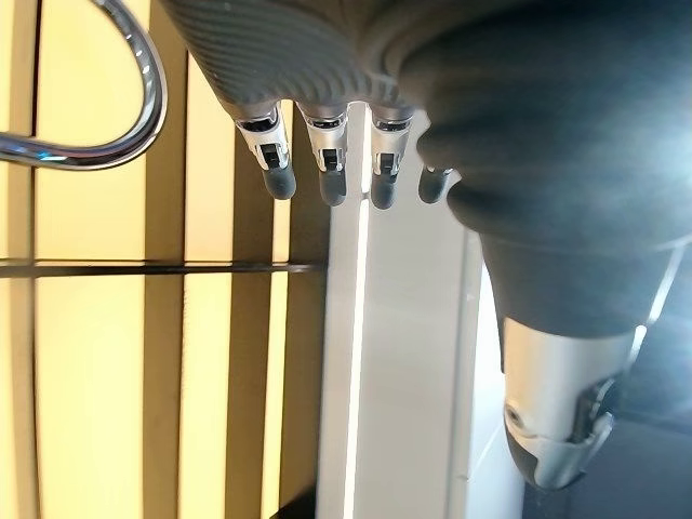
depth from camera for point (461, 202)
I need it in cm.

6.5 cm.

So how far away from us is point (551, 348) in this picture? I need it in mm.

62 mm.

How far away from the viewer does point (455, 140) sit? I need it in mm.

58 mm.

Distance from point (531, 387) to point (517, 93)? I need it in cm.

5.5 cm.

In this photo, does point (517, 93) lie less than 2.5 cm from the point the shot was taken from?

No.

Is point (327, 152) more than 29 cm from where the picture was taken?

No.

